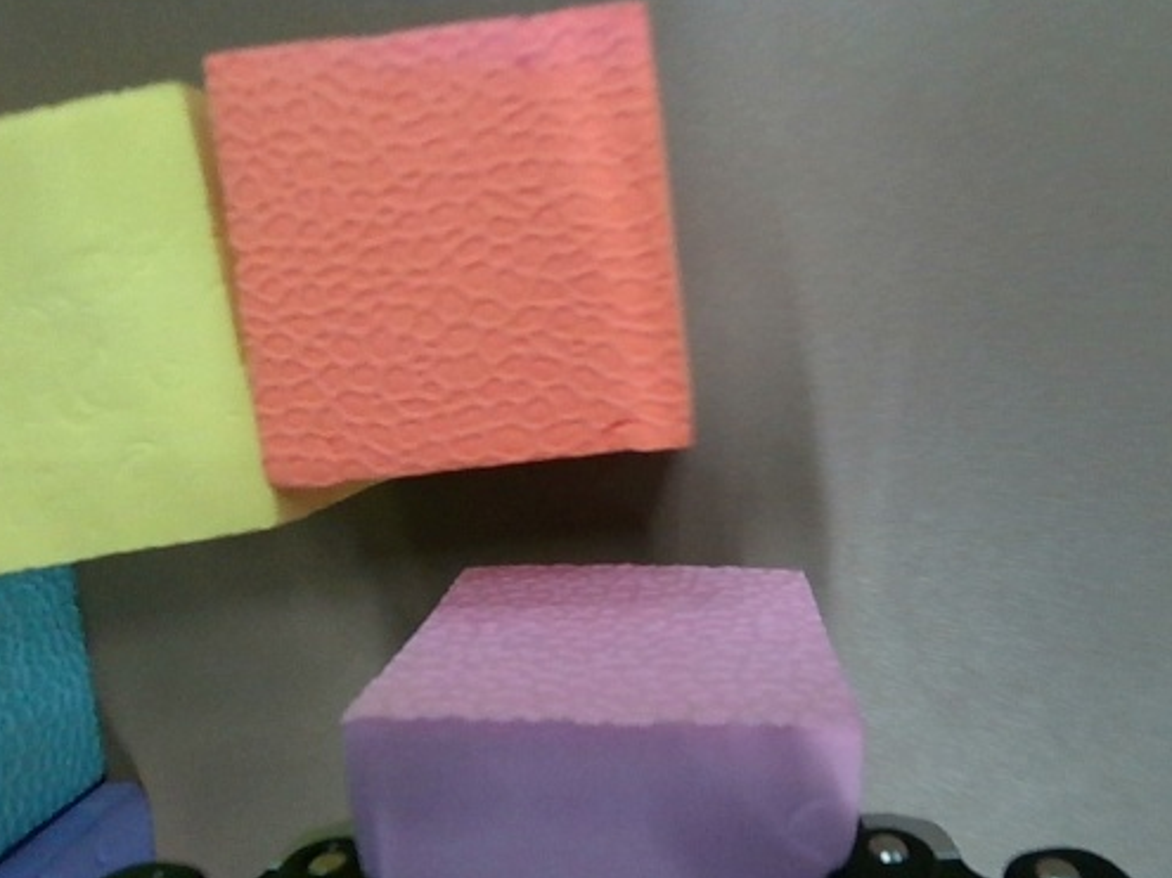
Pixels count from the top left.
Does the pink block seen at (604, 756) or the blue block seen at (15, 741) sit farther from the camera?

the blue block

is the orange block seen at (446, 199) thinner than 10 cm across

yep

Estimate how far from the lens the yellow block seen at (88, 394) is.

approx. 13.1 cm

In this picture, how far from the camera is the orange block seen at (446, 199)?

approx. 12.4 cm

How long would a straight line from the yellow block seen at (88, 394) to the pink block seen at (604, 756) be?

approx. 9.3 cm

